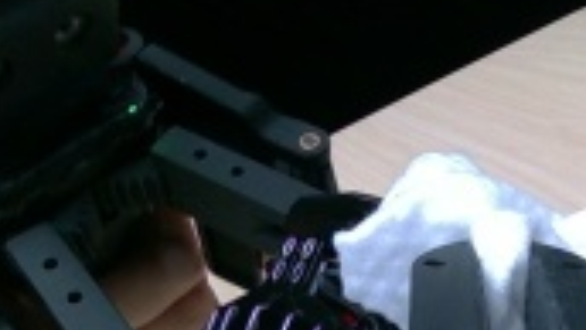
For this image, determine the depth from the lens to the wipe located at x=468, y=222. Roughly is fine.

about 11 cm

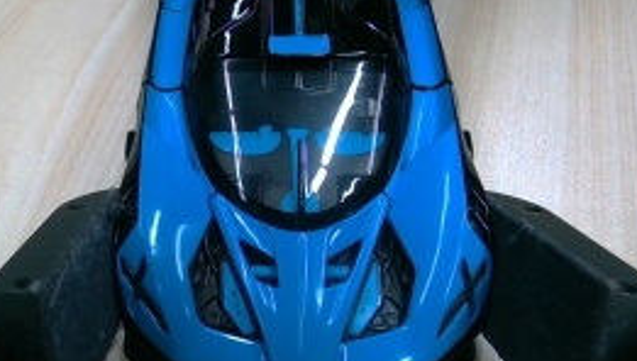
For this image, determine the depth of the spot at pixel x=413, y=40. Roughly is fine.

about 10 cm

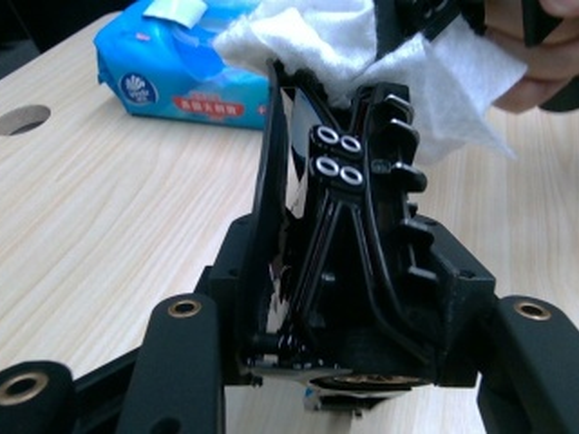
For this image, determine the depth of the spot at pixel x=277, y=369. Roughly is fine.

about 8 cm

